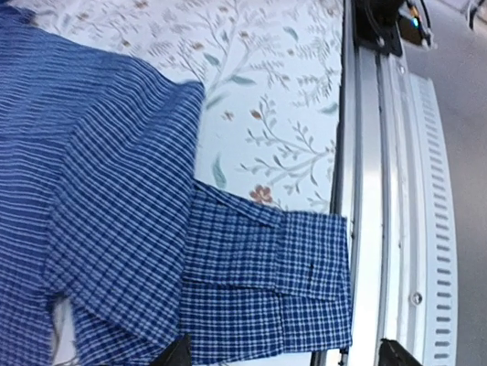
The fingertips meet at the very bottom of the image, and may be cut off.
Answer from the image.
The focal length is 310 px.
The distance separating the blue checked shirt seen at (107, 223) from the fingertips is 157 millimetres.
